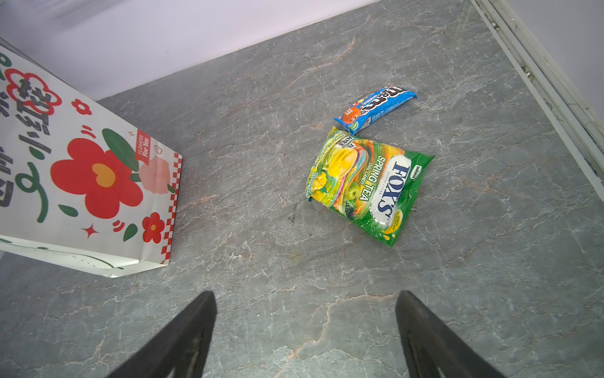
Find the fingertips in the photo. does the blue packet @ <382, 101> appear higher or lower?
higher
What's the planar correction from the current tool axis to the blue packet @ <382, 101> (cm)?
right: 12.2 cm; up: 4.5 cm
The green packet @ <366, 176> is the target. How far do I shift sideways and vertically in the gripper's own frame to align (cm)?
right: 8.4 cm; down: 3.2 cm
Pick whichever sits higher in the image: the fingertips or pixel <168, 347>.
the fingertips
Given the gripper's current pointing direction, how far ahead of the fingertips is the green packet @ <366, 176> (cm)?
19.2 cm
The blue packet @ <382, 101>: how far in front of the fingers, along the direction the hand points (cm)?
27.6 cm
